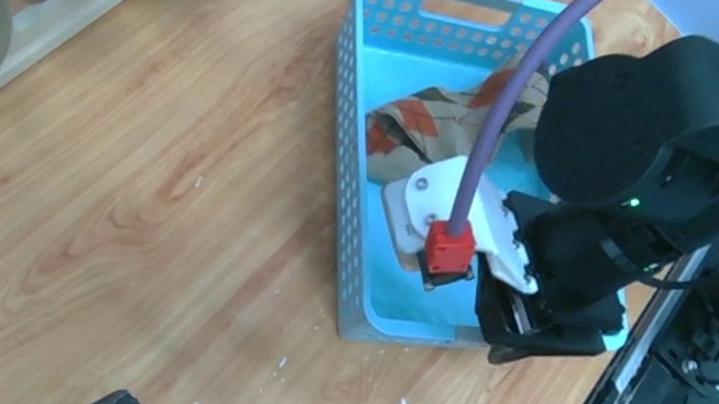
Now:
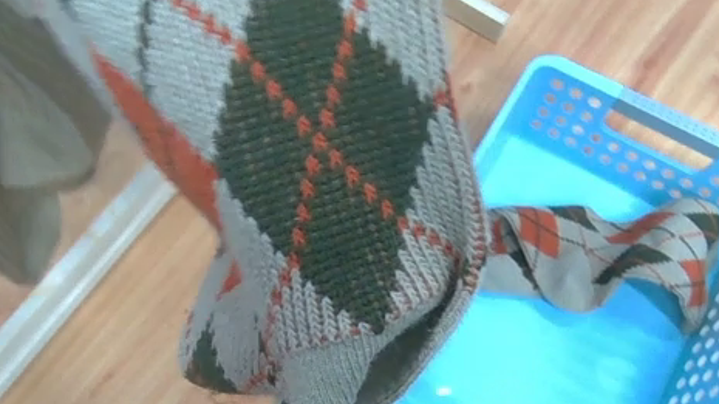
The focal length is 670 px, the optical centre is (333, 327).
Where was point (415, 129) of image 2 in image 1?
moved
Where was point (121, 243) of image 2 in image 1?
[34, 51]
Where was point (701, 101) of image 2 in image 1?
hidden
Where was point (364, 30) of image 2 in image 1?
out of view
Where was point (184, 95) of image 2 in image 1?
out of view
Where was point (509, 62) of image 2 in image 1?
out of view
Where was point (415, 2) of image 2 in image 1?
out of view
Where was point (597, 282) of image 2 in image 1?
hidden
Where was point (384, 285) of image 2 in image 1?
moved
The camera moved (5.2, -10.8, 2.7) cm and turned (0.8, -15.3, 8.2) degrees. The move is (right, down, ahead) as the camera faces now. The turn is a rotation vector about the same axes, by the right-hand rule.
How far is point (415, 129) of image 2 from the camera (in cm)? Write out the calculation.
Match in image 1: it moved, so can't triangulate
Depth by eye ≈ 9.1 cm
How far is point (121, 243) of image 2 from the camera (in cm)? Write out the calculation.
Match in image 1: (34, 51)
Lens distortion: small
Without the rotation = (34, 51) rotated by (-0.8, 15.3, -8.2) degrees = (199, 113)
Disparity in y = 113 − 243 = -130 px
Pixels from centre = 113 − 327 = -214 px
Depth = (focal length × move down − pixels from centre × move ahead) / disparity = (670 × (-10.8) − (-214) × 2.7) / (-130) = (-7236 − (-577.8)) / (-130) = -6658.2 / (-130) = 51.2 cm
